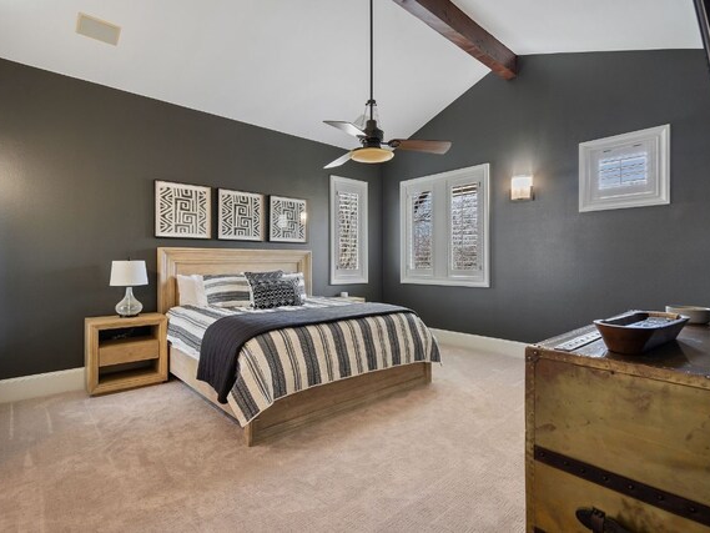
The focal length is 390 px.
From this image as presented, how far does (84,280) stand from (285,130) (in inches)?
114

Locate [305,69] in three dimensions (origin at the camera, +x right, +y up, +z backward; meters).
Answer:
(-0.53, 2.09, -4.15)

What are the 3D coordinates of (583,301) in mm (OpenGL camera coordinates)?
(2370, -364, -4151)

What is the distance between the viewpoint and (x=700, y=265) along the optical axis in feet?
11.4

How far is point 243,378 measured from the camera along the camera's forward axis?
8.09 feet

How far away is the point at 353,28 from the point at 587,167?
107 inches

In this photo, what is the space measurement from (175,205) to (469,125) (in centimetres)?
373

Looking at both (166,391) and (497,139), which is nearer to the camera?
(166,391)

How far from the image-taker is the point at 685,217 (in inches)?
139

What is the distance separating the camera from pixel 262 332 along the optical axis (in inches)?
103

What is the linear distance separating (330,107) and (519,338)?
11.8 feet

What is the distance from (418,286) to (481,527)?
4.12 m

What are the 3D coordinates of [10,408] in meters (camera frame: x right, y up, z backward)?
(-2.73, -1.13, -3.03)

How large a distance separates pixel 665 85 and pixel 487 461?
3.66 m

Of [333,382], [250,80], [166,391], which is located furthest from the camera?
[250,80]

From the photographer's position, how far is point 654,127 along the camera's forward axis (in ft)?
12.0

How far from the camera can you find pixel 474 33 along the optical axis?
3855mm

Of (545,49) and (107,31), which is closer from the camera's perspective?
(107,31)

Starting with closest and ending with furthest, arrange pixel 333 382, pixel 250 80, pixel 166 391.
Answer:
1. pixel 333 382
2. pixel 166 391
3. pixel 250 80

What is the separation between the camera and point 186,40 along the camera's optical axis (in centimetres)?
344

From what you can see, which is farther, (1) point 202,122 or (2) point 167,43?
(1) point 202,122

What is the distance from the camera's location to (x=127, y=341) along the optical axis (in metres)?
3.60

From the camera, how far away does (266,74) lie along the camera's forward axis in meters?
4.09
